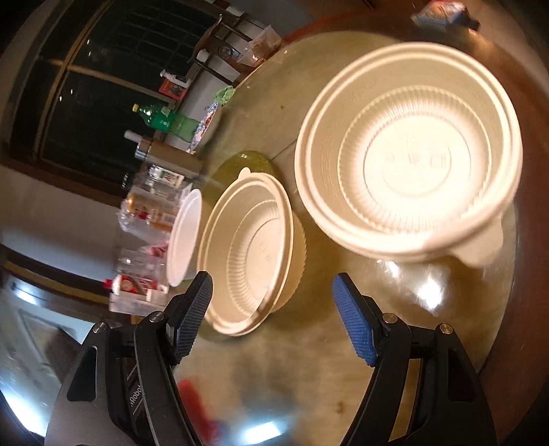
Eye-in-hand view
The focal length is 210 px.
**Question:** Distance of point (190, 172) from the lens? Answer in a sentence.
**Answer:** The distance from the camera to point (190, 172) comes out to 526 millimeters.

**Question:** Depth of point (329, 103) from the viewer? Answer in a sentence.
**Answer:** The distance between the lens and point (329, 103) is 140 millimeters.

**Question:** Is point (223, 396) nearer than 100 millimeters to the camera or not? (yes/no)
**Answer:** No.

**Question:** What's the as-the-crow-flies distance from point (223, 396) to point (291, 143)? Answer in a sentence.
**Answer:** Point (223, 396) and point (291, 143) are 407 millimeters apart.

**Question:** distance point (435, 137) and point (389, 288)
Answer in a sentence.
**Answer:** The distance of point (435, 137) from point (389, 288) is about 118 millimeters.

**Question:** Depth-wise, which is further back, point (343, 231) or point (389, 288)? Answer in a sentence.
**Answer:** Of point (343, 231) and point (389, 288), the camera is farther from point (389, 288).

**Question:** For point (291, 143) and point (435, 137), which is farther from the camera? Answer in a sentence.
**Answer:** Comparing point (291, 143) with point (435, 137), the object at greater depth is point (291, 143).

